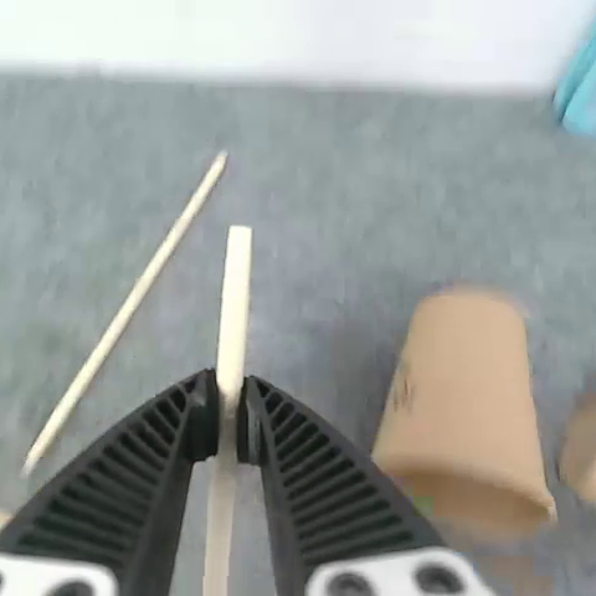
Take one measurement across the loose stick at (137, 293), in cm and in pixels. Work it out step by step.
Real size ≈ 21.6 cm
Edges: (23, 474), (227, 151)
Size in pixels = sqrt((227 - 23)^2 + (474 - 151)^2) = 382 px
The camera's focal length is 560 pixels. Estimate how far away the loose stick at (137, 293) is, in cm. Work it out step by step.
Distance from the camera = focal length * real size / size in pixels = 560 * 21.6 / 382 = 31.7 cm
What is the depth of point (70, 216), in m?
0.319
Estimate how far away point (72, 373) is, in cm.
27.8
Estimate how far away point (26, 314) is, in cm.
28.9
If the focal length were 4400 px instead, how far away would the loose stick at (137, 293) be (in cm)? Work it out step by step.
Distance from the camera = focal length * real size / size in pixels = 4400 * 21.6 / 382 = 248.8 cm
